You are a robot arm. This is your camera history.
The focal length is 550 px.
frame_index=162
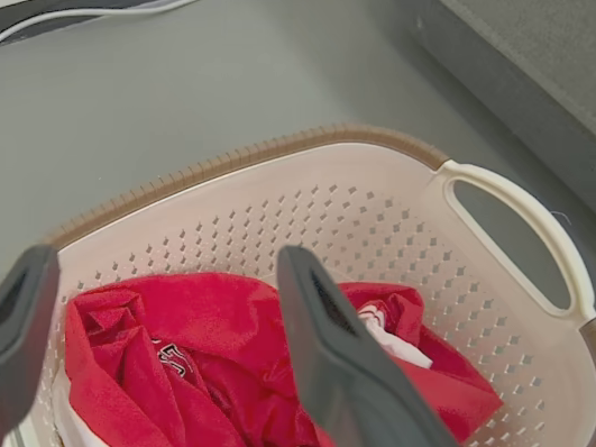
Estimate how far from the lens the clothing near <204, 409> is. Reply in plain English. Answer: Along the camera's viewing axis, the clothing near <204, 409> is 12.1 inches out.
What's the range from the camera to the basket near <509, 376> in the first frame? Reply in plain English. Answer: Looking through the camera, the basket near <509, 376> in the first frame is about 13.5 inches away.
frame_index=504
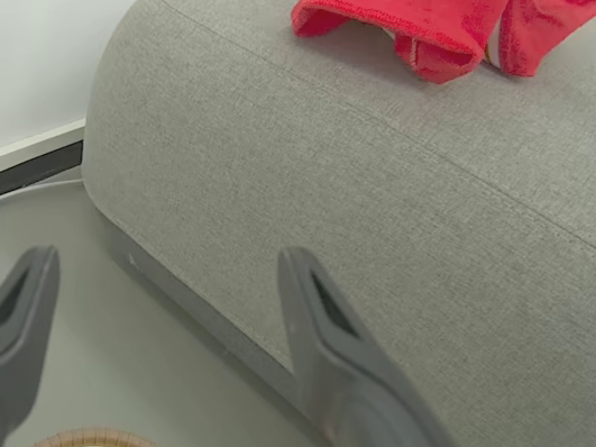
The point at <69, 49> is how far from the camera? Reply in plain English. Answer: In this image, the depth of the point at <69, 49> is roughly 22.5 inches.
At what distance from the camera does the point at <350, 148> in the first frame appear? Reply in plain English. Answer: The camera sees the point at <350, 148> in the first frame at a depth of 13.8 inches.
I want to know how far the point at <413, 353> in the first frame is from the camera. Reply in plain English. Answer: The point at <413, 353> in the first frame is at a depth of 13.1 inches.
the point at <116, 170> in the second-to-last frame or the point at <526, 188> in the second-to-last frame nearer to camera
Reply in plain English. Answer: Of the point at <526, 188> in the second-to-last frame and the point at <116, 170> in the second-to-last frame, the one nearer the lens is the point at <116, 170> in the second-to-last frame.
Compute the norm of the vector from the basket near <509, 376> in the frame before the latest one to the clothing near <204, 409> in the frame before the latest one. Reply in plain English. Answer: Between the basket near <509, 376> in the frame before the latest one and the clothing near <204, 409> in the frame before the latest one, the distance is 6.7 inches.
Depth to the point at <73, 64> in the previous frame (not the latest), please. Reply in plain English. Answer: The range from the camera to the point at <73, 64> in the previous frame (not the latest) is 20.0 inches.
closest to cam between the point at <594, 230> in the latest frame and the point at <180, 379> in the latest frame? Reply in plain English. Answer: In the depth comparison of the point at <594, 230> in the latest frame and the point at <180, 379> in the latest frame, the closer one is the point at <594, 230> in the latest frame.
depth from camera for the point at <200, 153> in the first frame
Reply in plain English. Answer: From where the picture was taken, the point at <200, 153> in the first frame is about 18.9 inches away.
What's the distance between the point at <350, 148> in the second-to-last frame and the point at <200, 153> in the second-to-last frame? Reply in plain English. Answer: Going straight from the point at <350, 148> in the second-to-last frame to the point at <200, 153> in the second-to-last frame covers 6.9 inches.
